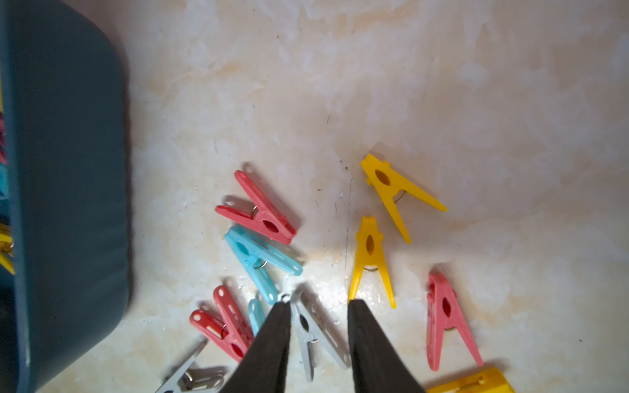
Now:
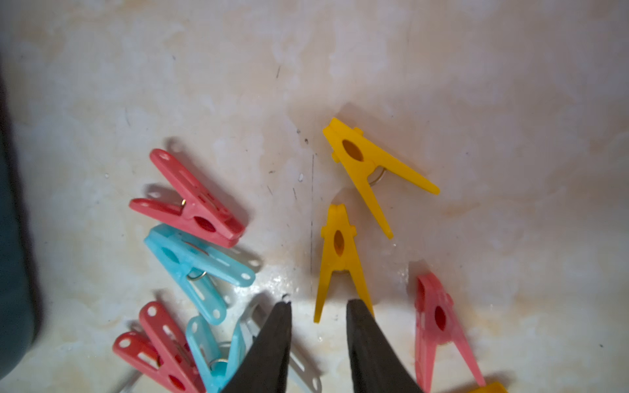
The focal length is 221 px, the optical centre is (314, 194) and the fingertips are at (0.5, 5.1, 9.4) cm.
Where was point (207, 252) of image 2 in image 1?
[267, 248]
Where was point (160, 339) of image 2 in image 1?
[227, 314]
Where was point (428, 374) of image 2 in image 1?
[437, 355]
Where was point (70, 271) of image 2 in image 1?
[158, 259]
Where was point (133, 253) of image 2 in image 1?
[208, 247]
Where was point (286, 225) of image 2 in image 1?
[327, 230]
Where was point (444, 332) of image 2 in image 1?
[450, 320]
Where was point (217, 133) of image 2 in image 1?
[280, 160]
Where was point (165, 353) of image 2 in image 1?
[230, 326]
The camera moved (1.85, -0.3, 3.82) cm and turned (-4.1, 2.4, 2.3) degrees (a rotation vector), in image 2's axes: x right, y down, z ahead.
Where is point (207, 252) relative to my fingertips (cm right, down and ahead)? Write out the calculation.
Match in image 1: (267, 248)
Lens distortion: small
With the camera's turn undone = (267, 248) rotated by (4.1, -2.4, -2.3) degrees = (260, 234)
Parallax in x = 260 - 207 = 53 px
Pixels from centre = 260 - 314 = -54 px
Depth = (focal length * move right - pixels from centre * move ahead) / parallax = (221 * 1.85 - (-54) * 3.82) / 53 = (408.85 - (-206.28)) / 53 = 615.13 / 53 = 11.6 cm
Right of the camera: about -5.6 cm
Down from the camera: about 2.8 cm
Offset = (right, down, depth) - fingertips = (-5.6, 2.8, 11.6) - (0.5, 5.1, 9.4) = (-6.1, -2.3, 2.2) cm
Between the fingers? no
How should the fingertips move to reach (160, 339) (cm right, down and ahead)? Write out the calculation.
Match in image 1: (227, 314)
Lens distortion: small
With the camera's turn undone = (227, 314) rotated by (4.1, -2.4, -2.3) degrees = (224, 300)
Parallax in x = 224 - 160 = 64 px
Pixels from centre = 224 - 314 = -90 px
Depth = (focal length * move right - pixels from centre * move ahead) / parallax = (221 * 1.85 - (-90) * 3.82) / 64 = (408.85 - (-343.8)) / 64 = 752.65 / 64 = 11.8 cm
Right of the camera: about -8.3 cm
Down from the camera: about 7.2 cm
Offset = (right, down, depth) - fingertips = (-8.3, 7.2, 11.8) - (0.5, 5.1, 9.4) = (-8.8, 2.1, 2.4) cm
Between the fingers? no
